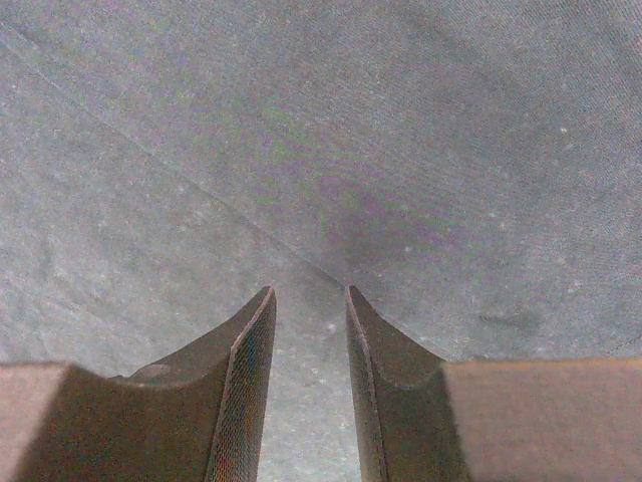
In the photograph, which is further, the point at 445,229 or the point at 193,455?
the point at 445,229

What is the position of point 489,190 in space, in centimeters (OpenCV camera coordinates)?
(6.0, -2.0, 14.4)

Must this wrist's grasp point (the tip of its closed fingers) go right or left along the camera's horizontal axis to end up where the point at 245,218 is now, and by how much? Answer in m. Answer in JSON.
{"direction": "left", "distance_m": 0.027}

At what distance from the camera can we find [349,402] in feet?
0.69

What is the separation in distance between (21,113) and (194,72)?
77mm

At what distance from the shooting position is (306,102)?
138 mm

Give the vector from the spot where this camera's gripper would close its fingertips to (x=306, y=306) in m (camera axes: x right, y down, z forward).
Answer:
(-0.002, 0.010, 0.034)

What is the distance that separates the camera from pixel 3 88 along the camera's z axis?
15.2cm

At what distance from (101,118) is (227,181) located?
5.3cm

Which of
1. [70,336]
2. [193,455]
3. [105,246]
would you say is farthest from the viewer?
[70,336]

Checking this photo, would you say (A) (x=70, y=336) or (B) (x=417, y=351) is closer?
(B) (x=417, y=351)

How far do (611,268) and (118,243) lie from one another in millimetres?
207

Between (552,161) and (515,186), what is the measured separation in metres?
0.01

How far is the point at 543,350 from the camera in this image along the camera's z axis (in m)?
0.17

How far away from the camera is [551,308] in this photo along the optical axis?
0.16 m

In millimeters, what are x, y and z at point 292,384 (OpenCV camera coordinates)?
(-16, 75, 211)

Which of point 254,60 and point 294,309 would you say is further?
point 294,309

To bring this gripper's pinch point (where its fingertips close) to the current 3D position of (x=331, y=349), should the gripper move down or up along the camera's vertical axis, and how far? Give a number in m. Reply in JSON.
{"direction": "down", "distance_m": 0.033}

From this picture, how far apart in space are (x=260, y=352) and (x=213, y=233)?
7.3cm

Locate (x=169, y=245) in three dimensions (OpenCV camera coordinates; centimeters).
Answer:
(-6.9, 0.1, 17.7)

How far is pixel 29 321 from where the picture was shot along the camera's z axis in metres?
0.22

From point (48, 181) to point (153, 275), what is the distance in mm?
60

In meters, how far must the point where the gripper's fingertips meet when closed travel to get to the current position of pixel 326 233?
0.03

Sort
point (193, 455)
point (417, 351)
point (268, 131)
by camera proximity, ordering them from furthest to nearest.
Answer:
point (268, 131)
point (417, 351)
point (193, 455)

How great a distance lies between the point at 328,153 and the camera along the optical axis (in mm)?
146

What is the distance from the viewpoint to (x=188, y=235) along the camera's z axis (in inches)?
6.80

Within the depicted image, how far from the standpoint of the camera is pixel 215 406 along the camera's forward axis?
0.07m
